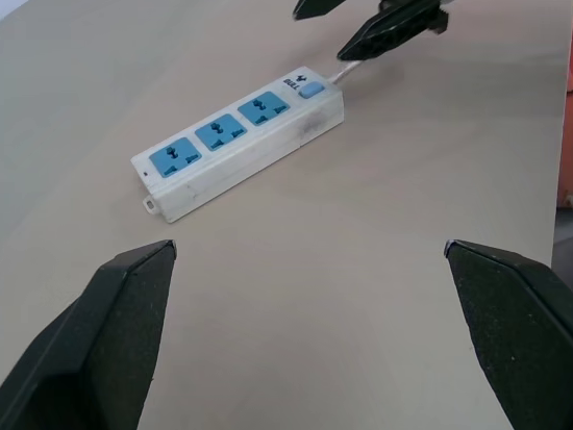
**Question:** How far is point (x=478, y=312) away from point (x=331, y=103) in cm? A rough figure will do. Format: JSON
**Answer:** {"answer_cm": 28}

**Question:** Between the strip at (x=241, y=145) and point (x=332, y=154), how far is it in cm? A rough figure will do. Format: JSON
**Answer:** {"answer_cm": 7}

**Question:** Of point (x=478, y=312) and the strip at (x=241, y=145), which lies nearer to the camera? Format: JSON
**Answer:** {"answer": "point (x=478, y=312)"}

